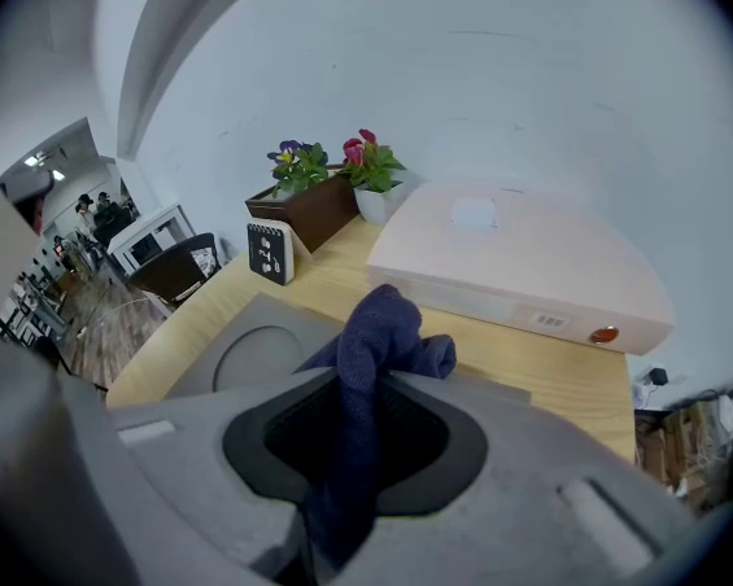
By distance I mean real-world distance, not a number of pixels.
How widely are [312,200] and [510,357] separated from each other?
1.037 ft

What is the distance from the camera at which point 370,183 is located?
0.281m

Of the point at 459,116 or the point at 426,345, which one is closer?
the point at 426,345

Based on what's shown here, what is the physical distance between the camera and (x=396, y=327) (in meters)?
0.109

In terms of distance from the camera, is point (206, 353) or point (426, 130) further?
point (426, 130)

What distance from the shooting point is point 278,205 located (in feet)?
0.808

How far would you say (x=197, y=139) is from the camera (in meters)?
0.470

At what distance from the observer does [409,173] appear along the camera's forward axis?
32.3 centimetres

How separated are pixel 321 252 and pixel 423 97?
30.6cm

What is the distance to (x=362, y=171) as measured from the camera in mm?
268

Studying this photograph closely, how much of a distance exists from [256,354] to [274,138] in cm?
51.6

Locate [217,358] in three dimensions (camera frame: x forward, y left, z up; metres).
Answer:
(0.139, 0.125, -0.058)

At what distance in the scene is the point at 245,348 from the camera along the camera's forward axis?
0.147m

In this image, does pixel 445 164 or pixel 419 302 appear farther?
pixel 445 164

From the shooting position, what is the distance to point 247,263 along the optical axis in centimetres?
31.8

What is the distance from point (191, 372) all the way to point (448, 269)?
0.239 metres

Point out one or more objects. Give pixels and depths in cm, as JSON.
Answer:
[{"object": "cloth", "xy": [384, 328], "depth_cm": 10.8}, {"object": "box", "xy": [254, 349], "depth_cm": 14.5}, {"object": "table", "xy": [339, 276], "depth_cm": 26.2}, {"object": "flowers", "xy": [365, 160], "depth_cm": 25.4}, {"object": "marker card", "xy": [267, 252], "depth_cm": 26.1}, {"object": "pale case", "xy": [520, 263], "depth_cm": 14.5}]

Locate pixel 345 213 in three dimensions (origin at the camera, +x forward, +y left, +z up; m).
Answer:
(0.346, 0.039, 0.149)
